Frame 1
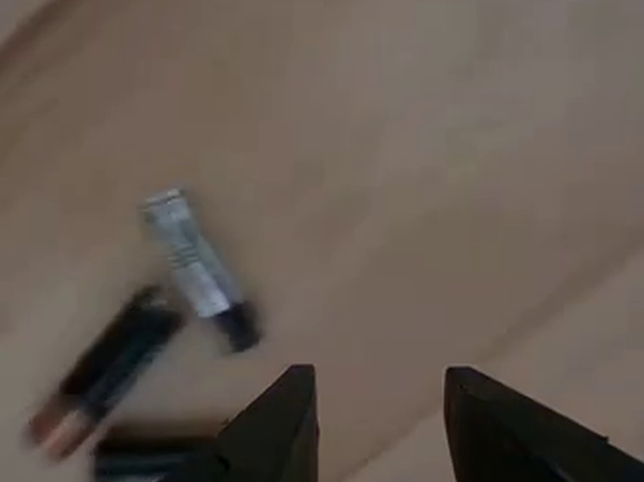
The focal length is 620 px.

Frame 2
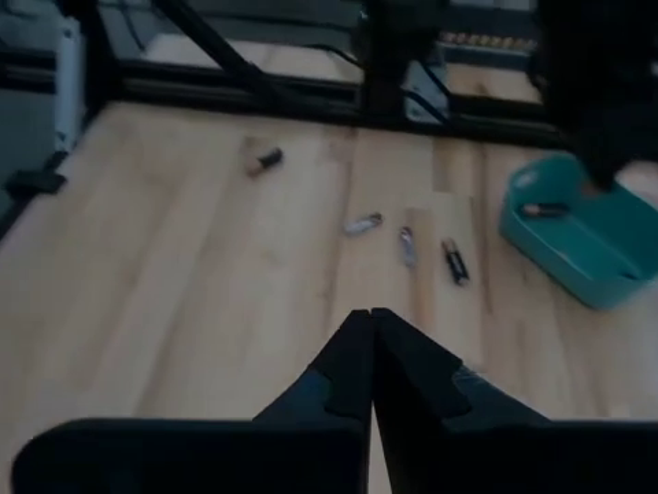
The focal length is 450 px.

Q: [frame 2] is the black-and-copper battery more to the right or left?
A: Right.
